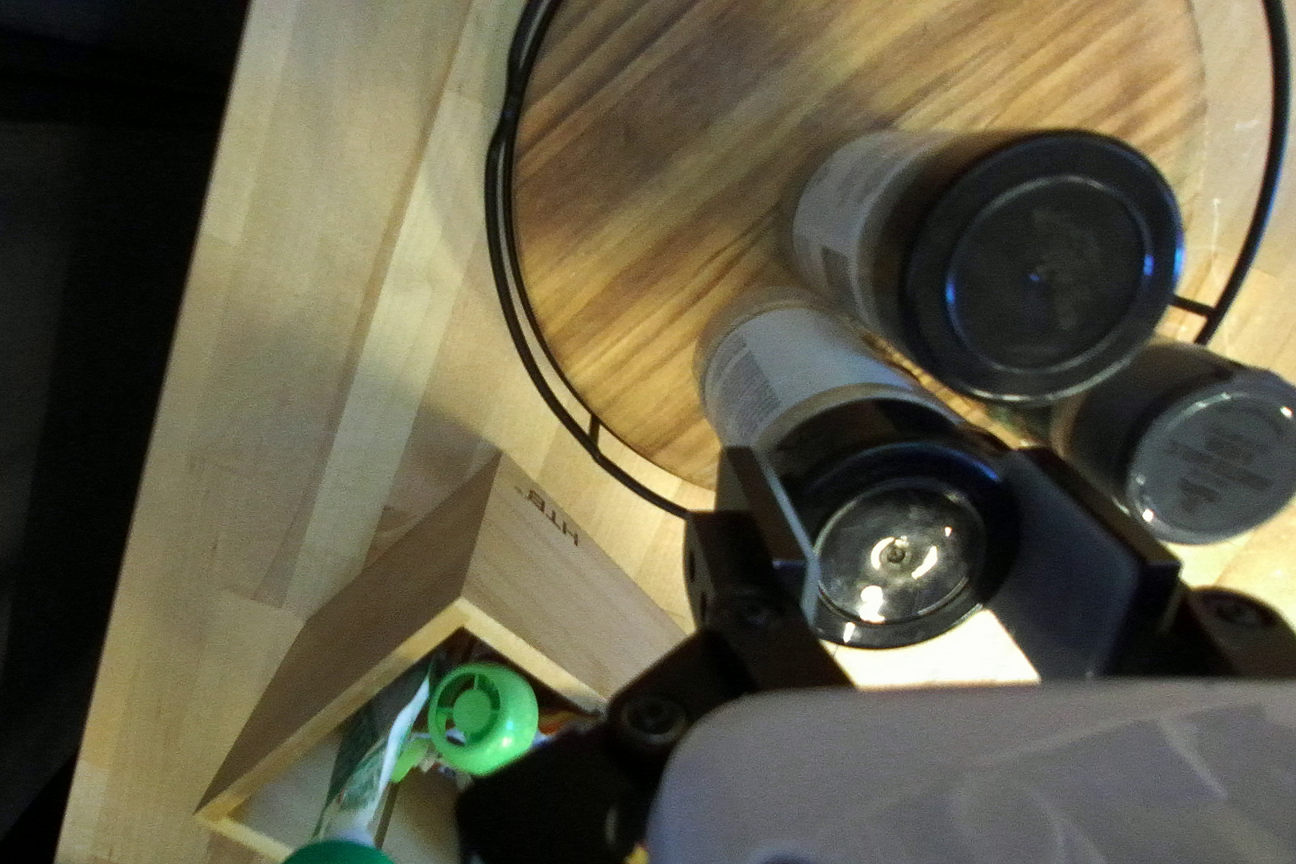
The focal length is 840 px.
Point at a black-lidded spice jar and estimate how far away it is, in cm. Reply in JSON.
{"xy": [990, 241], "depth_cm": 16.6}
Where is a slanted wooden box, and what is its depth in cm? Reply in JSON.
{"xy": [499, 574], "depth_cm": 27.1}
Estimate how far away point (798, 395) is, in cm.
17.8
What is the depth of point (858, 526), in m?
0.148
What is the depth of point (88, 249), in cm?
53.4
